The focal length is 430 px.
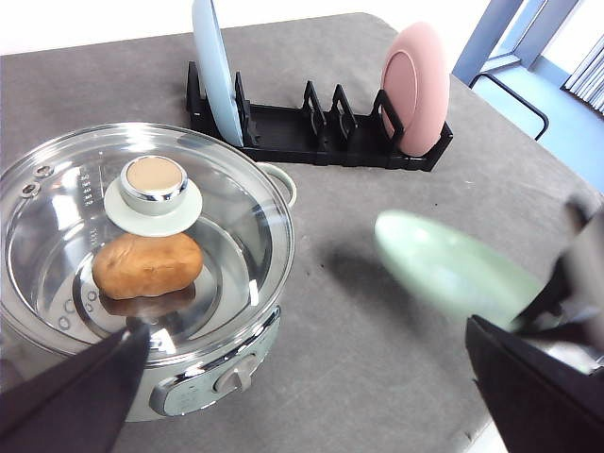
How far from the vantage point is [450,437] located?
46.0cm

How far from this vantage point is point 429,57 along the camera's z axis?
1.952ft

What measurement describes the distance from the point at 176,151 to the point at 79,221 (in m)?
0.110

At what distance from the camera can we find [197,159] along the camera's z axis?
0.433m

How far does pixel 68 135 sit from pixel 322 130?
38.4cm

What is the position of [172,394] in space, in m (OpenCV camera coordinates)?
(-0.104, 0.123, 0.315)

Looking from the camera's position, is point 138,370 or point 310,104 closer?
point 138,370

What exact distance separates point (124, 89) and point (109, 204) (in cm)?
42.2

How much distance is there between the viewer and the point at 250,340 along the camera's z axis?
34.1cm

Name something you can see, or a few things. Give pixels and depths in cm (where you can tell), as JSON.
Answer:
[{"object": "black rack", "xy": [311, 137], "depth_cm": 70.8}, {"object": "blue plate", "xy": [215, 66], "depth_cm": 50.2}, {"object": "pink plate", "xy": [415, 85], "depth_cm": 62.1}, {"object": "glass lid", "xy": [227, 227]}, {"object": "potato", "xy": [147, 265], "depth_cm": 38.1}]

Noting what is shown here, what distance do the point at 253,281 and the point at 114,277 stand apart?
0.125m

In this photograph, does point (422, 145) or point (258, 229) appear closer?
point (258, 229)

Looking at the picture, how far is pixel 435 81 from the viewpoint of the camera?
1.956ft

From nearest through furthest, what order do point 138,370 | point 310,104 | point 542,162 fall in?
point 138,370
point 310,104
point 542,162

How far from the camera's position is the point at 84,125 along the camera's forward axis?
0.598m

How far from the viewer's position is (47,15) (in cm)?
64.5

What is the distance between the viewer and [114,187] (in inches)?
12.94

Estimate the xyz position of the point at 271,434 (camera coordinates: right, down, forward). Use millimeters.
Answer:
(-41, 200, 414)
